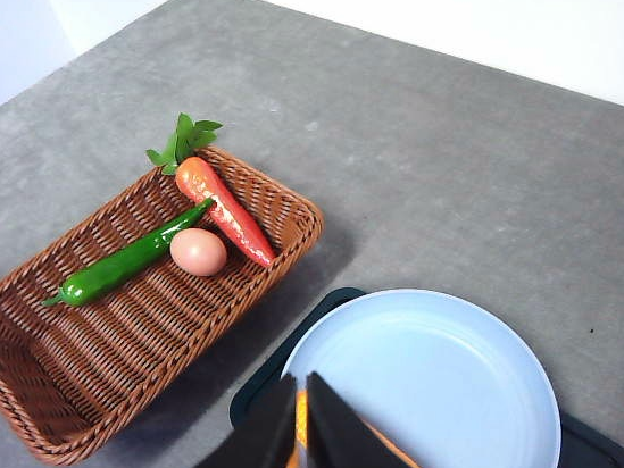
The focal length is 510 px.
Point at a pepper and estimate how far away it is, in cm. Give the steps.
Pixel: (93, 282)
Edges: (125, 247), (139, 272)
Span in pixels = √((139 - 125)² + (272 - 247)²) = 29 px
True span ≈ 2.7 cm
Depth = focal length × true span / span in pixels = 510 × 2.7 / 29 = 47.5 cm
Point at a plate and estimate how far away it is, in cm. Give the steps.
Pixel: (424, 362)
Edges: (401, 447), (496, 318)
Span in pixels = √((496 - 401)² + (447 - 318)²) = 160 px
True span ≈ 12.4 cm
Depth = focal length × true span / span in pixels = 510 × 12.4 / 160 = 39.5 cm
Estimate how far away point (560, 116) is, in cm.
58.2
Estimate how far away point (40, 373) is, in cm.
45.0
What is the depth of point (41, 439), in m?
0.358
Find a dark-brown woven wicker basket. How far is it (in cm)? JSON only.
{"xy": [68, 373], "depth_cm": 45.5}
